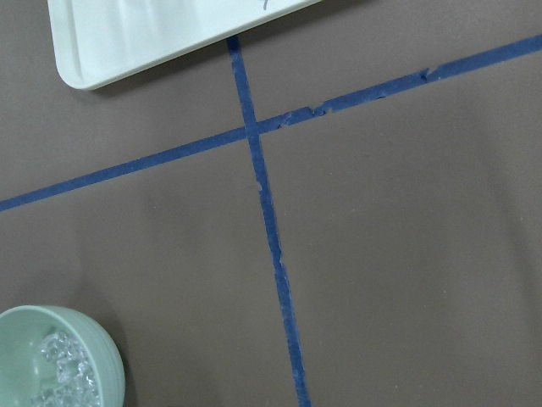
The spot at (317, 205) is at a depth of 28.9 centimetres.
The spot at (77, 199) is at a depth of 36.0 centimetres.
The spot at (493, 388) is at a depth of 25.0 centimetres.
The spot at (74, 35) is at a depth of 36.5 centimetres.
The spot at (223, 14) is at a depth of 31.6 centimetres.
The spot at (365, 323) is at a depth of 27.6 centimetres.
